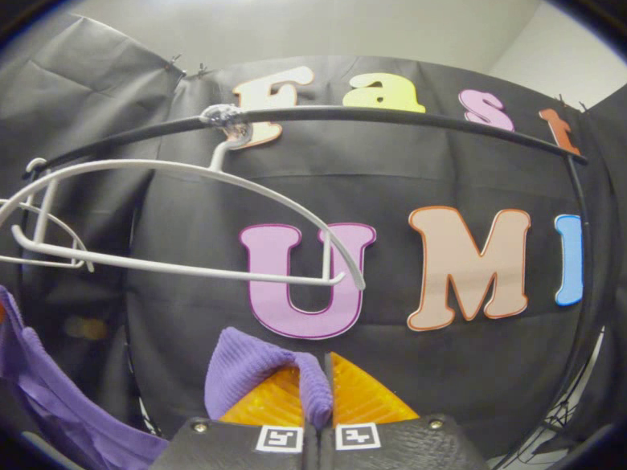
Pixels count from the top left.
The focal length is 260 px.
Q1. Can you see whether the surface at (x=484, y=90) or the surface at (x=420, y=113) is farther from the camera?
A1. surface at (x=484, y=90)

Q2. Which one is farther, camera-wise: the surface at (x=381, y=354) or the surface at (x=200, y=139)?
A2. surface at (x=200, y=139)

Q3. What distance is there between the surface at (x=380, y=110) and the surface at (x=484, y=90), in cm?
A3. 82.1

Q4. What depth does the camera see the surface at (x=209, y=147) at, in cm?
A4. 64.5

